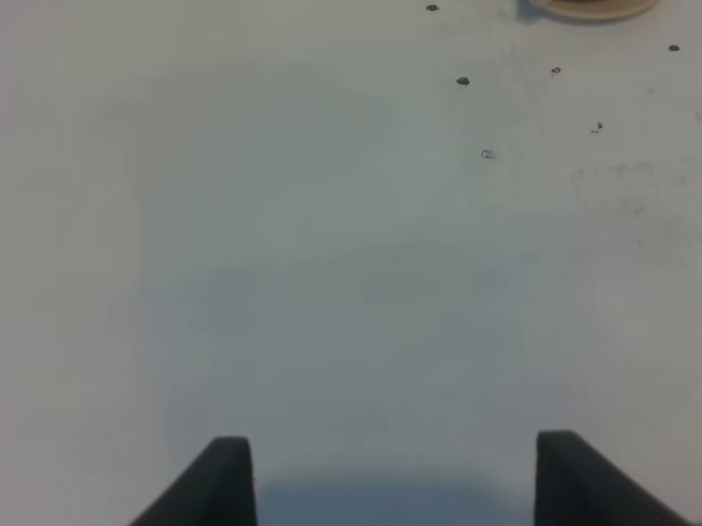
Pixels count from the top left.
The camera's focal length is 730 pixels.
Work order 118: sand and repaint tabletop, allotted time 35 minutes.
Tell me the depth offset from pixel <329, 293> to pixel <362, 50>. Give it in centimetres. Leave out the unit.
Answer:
10.1
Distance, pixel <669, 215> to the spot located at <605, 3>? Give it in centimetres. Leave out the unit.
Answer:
17.0
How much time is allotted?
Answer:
35 minutes
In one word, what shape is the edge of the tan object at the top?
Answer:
Curved
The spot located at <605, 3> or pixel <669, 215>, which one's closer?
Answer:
pixel <669, 215>
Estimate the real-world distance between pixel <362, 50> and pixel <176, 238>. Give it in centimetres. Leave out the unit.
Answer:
18.1
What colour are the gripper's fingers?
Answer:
The gripper's fingers are black.
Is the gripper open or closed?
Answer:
The gripper is open.
